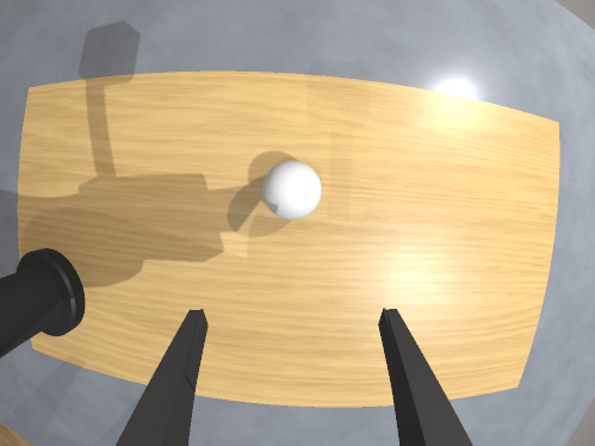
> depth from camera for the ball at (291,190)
~0.210 m.
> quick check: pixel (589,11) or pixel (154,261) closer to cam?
Pixel (154,261).
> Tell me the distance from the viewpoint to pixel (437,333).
~0.267 m.
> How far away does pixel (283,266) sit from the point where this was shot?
~0.259 m.
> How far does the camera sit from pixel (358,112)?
~0.246 m.
